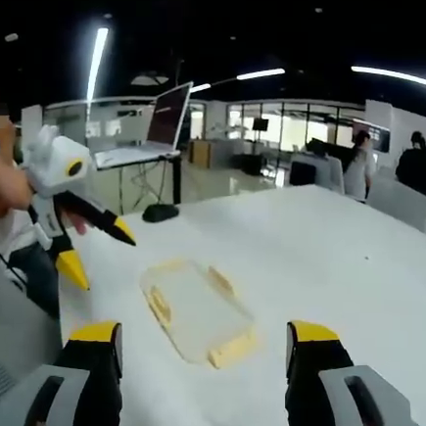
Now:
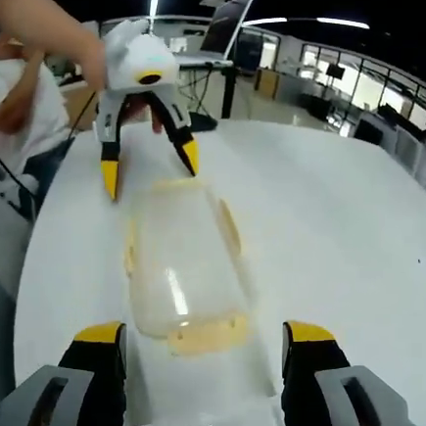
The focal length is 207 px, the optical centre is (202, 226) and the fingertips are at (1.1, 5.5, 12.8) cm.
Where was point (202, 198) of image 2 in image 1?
[191, 269]
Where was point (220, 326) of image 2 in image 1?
[240, 340]
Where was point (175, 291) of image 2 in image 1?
[201, 329]
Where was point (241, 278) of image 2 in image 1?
[241, 311]
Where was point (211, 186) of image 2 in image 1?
[194, 260]
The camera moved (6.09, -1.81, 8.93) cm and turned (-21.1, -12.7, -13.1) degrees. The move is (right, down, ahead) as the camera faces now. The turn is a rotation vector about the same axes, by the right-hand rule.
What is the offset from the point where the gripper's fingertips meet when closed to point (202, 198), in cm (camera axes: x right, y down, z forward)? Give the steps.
Same point in image 1: (191, 269)
Lens distortion: small
Corrected for the turn = (191, 269) rotated by (21.1, 12.7, 13.1) degrees = (237, 194)
Shift in x = 237 − 202 = 35 px
Pixels from centre = 237 − 202 = 35 px
Depth = (focal length × move right − pixels from centre × move ahead) ÷ shift = (207 × 6.09 − 35 × 8.93) ÷ 35 = (1260.63 − 312.55) ÷ 35 = 948.08 ÷ 35 = 27.1 cm
Right of the camera = (x − centre x) × depth ÷ focal length = (202 − 202) × 27.1 ÷ 207 = 0.0 cm
Down from the camera = (y − centre y) × depth ÷ focal length = (198 − 226) × 27.1 ÷ 207 = -3.7 cm
Offset = (right, down, depth) − fingertips = (0.0, -3.7, 27.1) − (1.1, 5.5, 12.8) = (-1.1, -9.2, 14.3) cm
Would the fingertips close on that exact spot? no
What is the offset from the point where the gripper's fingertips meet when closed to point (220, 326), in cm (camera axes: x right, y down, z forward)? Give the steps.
Same point in image 1: (240, 340)
Lens distortion: too large to triangulate
Depth by eye ≈ 16.0 cm
Right of the camera ≈ 1.5 cm
Down from the camera ≈ 8.4 cm
Offset = (right, down, depth) − fingertips = (1.5, 8.4, 16.0) − (1.1, 5.5, 12.8) = (0.4, 2.9, 3.2) cm
Would the fingertips close on that exact spot? no
